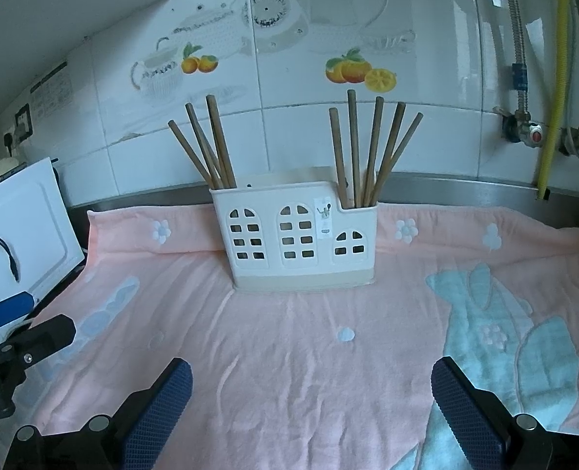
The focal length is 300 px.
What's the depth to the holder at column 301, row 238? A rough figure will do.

354 millimetres.

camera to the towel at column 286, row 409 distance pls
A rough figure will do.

231 millimetres.

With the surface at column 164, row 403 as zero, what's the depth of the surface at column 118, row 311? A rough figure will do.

315 millimetres.

